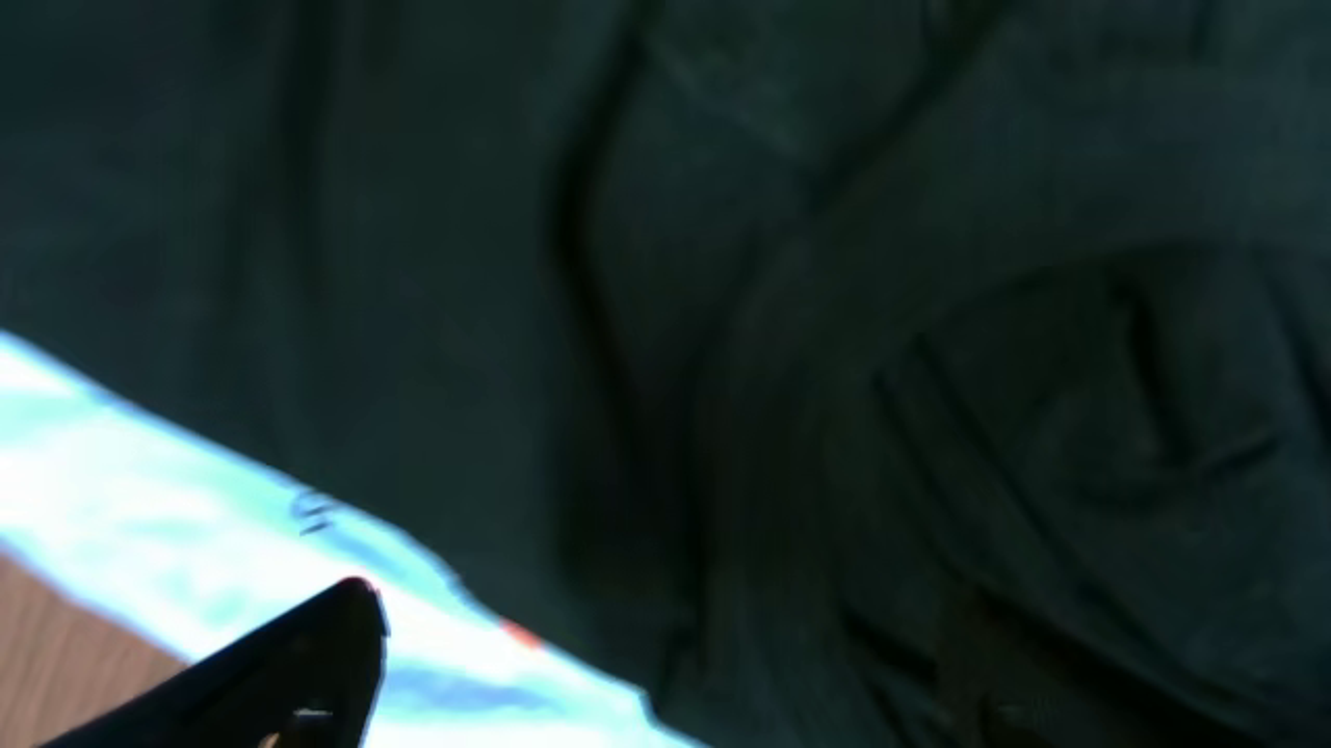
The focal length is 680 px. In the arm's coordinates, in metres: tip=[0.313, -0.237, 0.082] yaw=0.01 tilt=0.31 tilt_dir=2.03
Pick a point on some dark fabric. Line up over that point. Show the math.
Dark fabric: at (778, 308)
Where the gripper would land: (700, 472)
Gap right in the image ≈ 0.017 m
Gap up in the image ≈ 0.040 m
Image right, in the arm's axes = (cos(yaw), sin(yaw)) = (cos(0.01), sin(0.01)) = (1.000, 0.010)
Image up, in the arm's axes = (-sin(yaw), cos(yaw)) = (-0.010, 1.000)
Move = gap right × image right + gap up × image up = 0.017 × (1.000, 0.010) + 0.040 × (-0.010, 1.000) = (0.017, 0.040) m
Goal = tip + move = (0.313, -0.237) + (0.017, 0.040) = (0.330, -0.197) m
Length of the move = √(0.017² + 0.040²) = 0.043 m
Lined up to begin with (within 0.02 m)? 0.043 ≥ 0.02, so no
